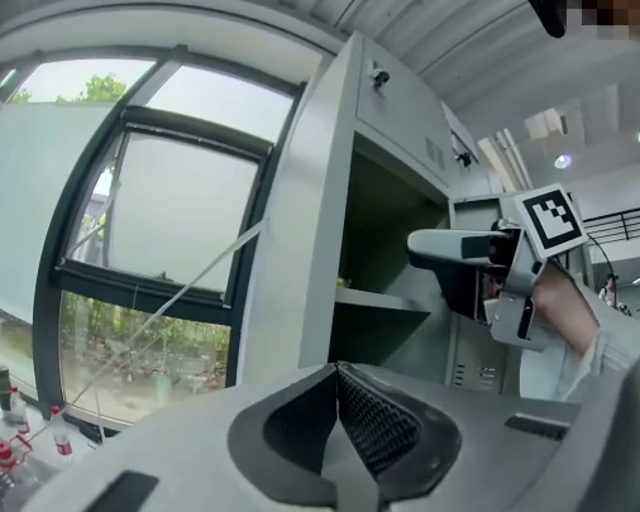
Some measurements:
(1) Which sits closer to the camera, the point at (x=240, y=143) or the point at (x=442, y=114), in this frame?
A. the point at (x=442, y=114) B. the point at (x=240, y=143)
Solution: A
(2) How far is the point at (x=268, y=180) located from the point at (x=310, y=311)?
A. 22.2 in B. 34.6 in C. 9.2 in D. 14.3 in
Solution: B
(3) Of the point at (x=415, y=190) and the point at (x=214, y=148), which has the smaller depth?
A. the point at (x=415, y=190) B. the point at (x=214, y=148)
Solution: A
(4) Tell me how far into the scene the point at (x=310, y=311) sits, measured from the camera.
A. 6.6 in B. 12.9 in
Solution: A
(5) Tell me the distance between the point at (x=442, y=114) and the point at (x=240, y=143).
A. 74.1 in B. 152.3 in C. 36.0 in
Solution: C
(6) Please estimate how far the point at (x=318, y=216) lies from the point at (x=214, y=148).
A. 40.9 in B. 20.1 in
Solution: A
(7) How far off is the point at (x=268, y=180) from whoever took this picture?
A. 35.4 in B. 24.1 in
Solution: A
